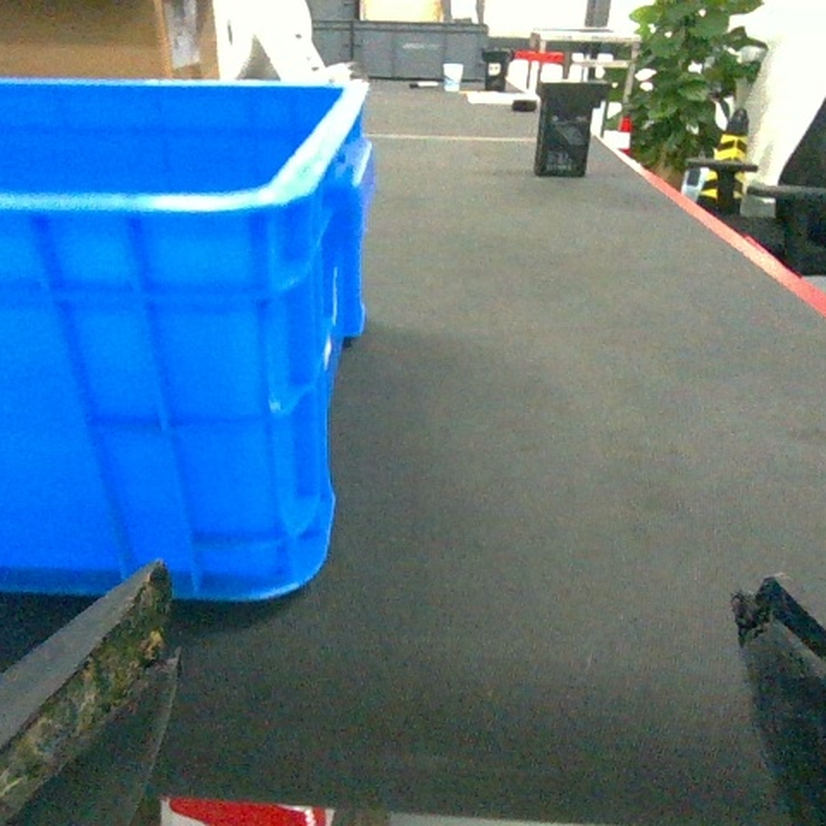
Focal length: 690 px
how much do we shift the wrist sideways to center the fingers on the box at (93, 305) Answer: 10.5 centimetres to the left.
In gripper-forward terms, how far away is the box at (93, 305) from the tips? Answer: 13.1 centimetres.
